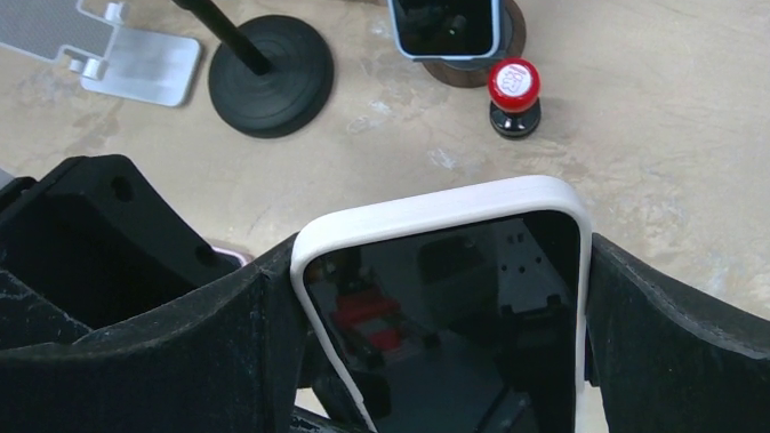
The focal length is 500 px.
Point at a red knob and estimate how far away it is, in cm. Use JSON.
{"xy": [514, 78], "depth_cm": 33.1}
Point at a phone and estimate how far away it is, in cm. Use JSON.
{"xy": [440, 275], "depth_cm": 12.2}
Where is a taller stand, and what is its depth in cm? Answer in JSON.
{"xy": [272, 66], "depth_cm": 41.9}
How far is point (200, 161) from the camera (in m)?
0.43
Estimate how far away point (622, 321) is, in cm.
11.2
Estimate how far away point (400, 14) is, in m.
0.34
